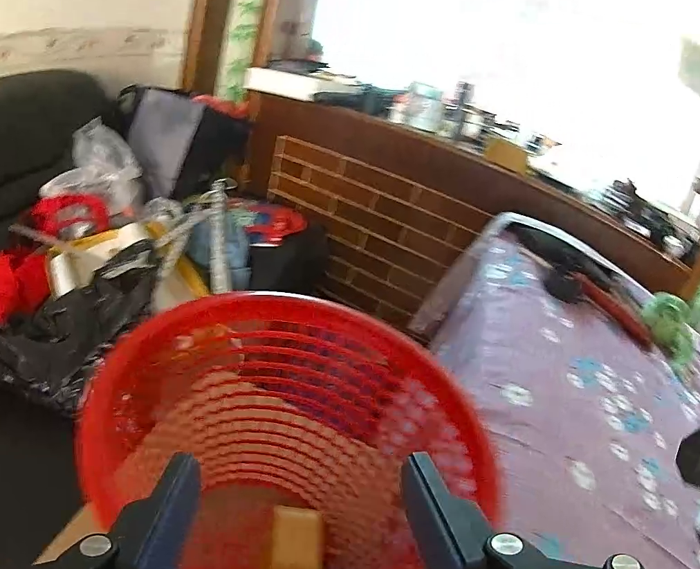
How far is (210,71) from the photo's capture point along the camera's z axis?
117.4 cm

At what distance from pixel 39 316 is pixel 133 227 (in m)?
0.263

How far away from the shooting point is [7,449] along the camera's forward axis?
436 millimetres

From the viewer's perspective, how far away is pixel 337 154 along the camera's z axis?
101.5 centimetres

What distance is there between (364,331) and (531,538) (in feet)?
0.543

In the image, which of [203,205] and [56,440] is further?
[203,205]

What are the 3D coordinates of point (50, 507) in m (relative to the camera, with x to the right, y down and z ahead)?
(-0.394, 0.282, 0.400)

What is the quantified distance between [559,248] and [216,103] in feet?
2.887

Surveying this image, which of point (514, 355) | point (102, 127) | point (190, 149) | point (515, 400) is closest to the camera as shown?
point (515, 400)

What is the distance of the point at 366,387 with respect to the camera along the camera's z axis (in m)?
0.277

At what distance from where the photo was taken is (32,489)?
0.408 metres

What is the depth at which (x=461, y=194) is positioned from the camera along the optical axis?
91.3cm

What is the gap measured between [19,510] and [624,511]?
67.2 cm

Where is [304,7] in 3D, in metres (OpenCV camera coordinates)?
(-0.105, -0.817, 1.047)

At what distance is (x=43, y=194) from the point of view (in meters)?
0.695

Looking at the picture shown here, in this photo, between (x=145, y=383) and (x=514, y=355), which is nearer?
(x=145, y=383)

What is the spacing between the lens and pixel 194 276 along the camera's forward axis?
0.709m

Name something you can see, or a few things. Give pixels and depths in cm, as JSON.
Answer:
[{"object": "red basket", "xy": [139, 389], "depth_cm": 19.8}, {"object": "yellow tape roll", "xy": [295, 552], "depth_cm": 23.3}]
